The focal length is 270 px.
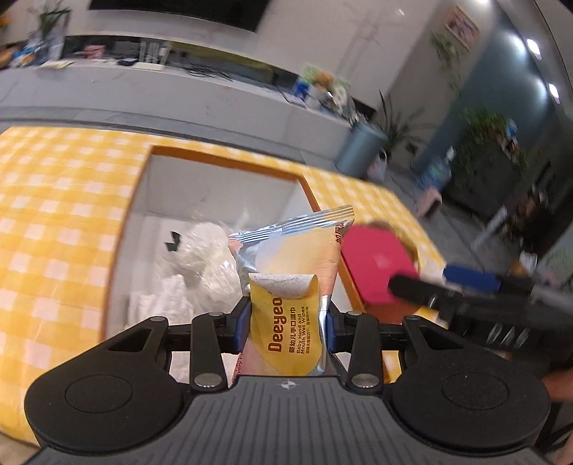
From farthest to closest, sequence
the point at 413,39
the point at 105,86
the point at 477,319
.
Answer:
the point at 413,39 > the point at 105,86 > the point at 477,319

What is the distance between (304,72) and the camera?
1599 millimetres

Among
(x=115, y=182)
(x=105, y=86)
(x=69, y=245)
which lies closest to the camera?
(x=69, y=245)

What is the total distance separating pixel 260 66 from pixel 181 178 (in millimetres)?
1629

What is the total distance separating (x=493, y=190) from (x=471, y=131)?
2.896 ft

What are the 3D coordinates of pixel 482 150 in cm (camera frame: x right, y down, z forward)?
(193.5, -88.9, 206.5)

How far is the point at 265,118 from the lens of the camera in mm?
1575

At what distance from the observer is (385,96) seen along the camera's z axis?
1832mm

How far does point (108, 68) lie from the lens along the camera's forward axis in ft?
3.469

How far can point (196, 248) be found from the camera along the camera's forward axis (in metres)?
0.276

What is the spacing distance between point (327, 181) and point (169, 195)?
1.369 ft

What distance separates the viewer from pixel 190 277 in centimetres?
26.8

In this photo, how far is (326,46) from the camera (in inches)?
58.40

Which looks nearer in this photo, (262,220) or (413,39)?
(262,220)

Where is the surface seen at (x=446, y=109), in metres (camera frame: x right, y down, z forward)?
(1.475, -1.211, 1.984)

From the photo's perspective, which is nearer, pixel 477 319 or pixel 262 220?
pixel 477 319

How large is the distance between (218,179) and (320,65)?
171.9 centimetres

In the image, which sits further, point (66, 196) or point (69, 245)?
point (66, 196)

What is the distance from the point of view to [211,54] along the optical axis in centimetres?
138.7

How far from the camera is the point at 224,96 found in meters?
1.410

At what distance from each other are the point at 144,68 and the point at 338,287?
164.5 centimetres

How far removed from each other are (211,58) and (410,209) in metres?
1.778

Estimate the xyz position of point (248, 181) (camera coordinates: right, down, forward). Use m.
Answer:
(-0.053, -0.075, 0.346)
